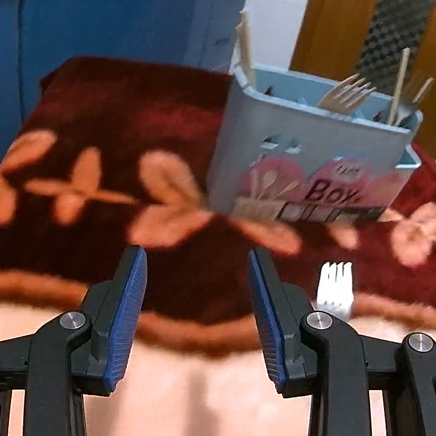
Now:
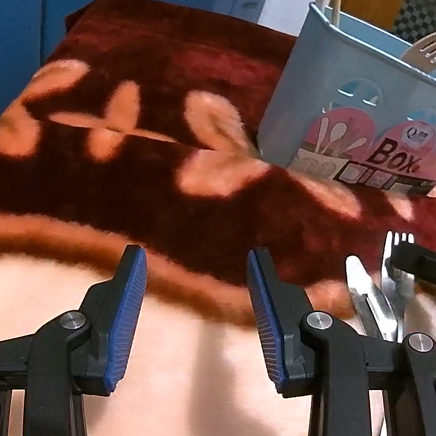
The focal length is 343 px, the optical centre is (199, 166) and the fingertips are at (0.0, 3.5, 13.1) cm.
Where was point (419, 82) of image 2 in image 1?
[339, 126]
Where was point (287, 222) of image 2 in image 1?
[227, 264]
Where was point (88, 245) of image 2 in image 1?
[57, 292]
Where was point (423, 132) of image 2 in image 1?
[354, 168]
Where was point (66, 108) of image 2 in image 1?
[38, 176]
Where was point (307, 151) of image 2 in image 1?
[244, 199]
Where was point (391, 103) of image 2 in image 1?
[315, 149]
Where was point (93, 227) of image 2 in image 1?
[61, 277]
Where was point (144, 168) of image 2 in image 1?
[101, 227]
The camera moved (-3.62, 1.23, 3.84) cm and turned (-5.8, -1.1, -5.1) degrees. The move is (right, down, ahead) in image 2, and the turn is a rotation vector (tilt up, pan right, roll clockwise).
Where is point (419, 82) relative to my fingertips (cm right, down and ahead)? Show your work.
Match in image 1: (339, 126)
Lens distortion: too large to triangulate
Depth by eye ≈ 18.6 cm
Right of the camera ≈ 14.4 cm
Down from the camera ≈ -5.5 cm
Offset = (right, down, depth) − fingertips = (14.4, -5.5, 18.6) − (0.0, 3.5, 13.1) = (14.4, -9.0, 5.5) cm
Is that point where the fingertips would close? no
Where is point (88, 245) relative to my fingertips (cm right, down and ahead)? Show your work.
Match in image 1: (57, 292)
Lens distortion: too large to triangulate
Depth by eye ≈ 16.0 cm
Right of the camera ≈ -5.5 cm
Down from the camera ≈ 3.9 cm
Offset = (right, down, depth) − fingertips = (-5.5, 3.9, 16.0) − (0.0, 3.5, 13.1) = (-5.5, 0.4, 2.9) cm
Is that point where the fingertips would close? no
